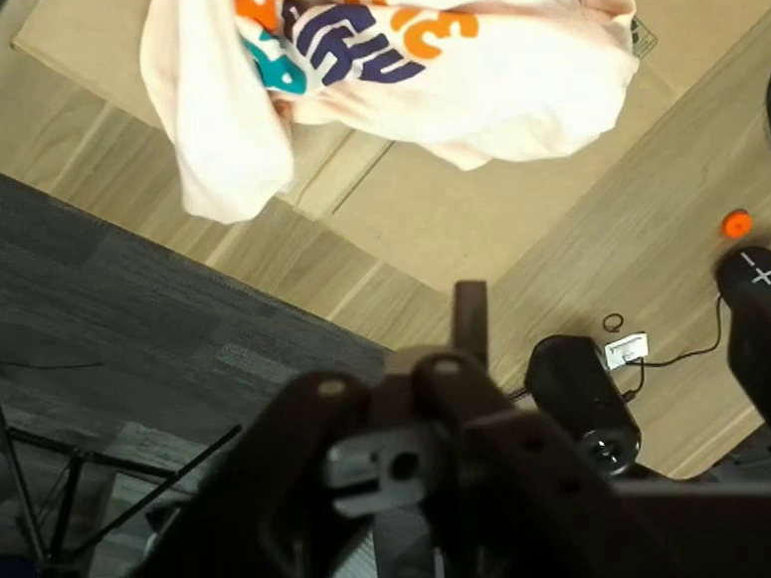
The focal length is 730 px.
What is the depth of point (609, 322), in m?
1.05
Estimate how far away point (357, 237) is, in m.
0.52
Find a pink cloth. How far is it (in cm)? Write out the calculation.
Pixel: (404, 14)
Endpoints: (141, 41), (630, 41)
Size in the image = 630 - 141 = 489 px
Physical size ≈ 27.7 cm
Depth = focal length × physical size / size in the image = 730 × 27.7 / 489 = 41.4 cm
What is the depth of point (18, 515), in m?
2.00
